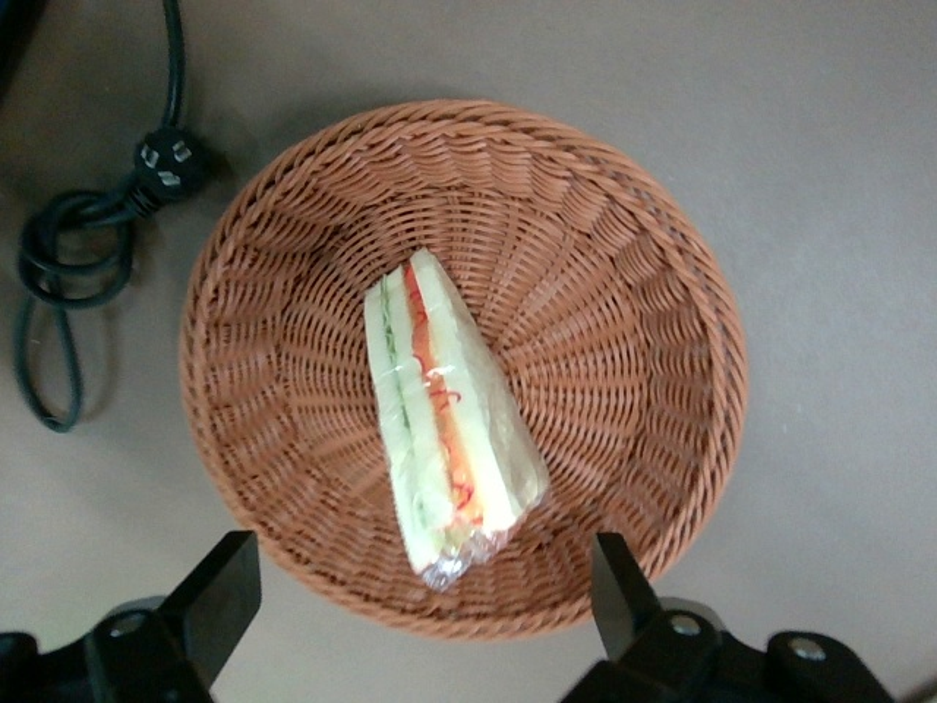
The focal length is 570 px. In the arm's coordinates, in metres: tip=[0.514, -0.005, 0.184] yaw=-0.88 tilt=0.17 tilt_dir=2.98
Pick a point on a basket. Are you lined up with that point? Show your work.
Basket: pixel (644, 292)
Going straight down, the gripper lands at: (466, 430)
Offset right in the picture ≈ 0.085 m
Offset up in the picture ≈ 0.046 m
Picture right, in the arm's axes = (cos(yaw), sin(yaw)) = (cos(-0.88), sin(-0.88)) = (0.637, -0.771)
Picture up, in the arm's axes = (-sin(yaw), cos(yaw)) = (0.771, 0.637)
Move = offset right · picture right + offset up · picture up = 0.085 · (0.637, -0.771) + 0.046 · (0.771, 0.637) = (0.090, -0.036) m
Goal = tip + move = (0.514, -0.005) + (0.090, -0.036) = (0.604, -0.041) m
Length of the move = √(0.090² + (-0.036)²) = 0.097 m
Lined up (within 0.02 m)? 0.097 ≥ 0.02, so no
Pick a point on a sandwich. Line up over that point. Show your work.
Sandwich: pixel (447, 425)
Going straight down, the gripper lands at: (466, 430)
Offset right in the picture ≈ -0.008 m
Offset up in the picture ≈ 0.001 m
Picture right, in the arm's axes = (cos(yaw), sin(yaw)) = (cos(-0.88), sin(-0.88)) = (0.637, -0.771)
Picture up, in the arm's axes = (-sin(yaw), cos(yaw)) = (0.771, 0.637)
Move = offset right · picture right + offset up · picture up = -0.008 · (0.637, -0.771) + 0.001 · (0.771, 0.637) = (-0.004, 0.007) m
Goal = tip + move = (0.514, -0.005) + (-0.004, 0.007) = (0.510, 0.002) m
Length of the move = √((-0.004)² + 0.007²) = 0.008 m
Lined up before moving (within 0.02 m)? 0.008 < 0.02, so yes
